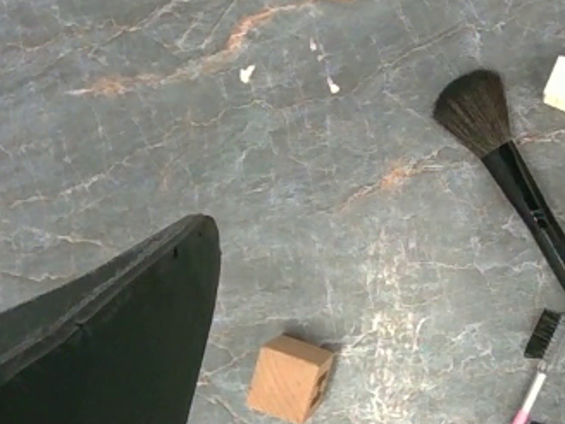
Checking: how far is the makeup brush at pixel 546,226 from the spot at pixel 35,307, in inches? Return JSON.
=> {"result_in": 11.1}
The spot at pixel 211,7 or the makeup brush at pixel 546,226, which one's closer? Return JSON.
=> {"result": "makeup brush at pixel 546,226"}
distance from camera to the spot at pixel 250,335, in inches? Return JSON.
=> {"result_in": 15.8}
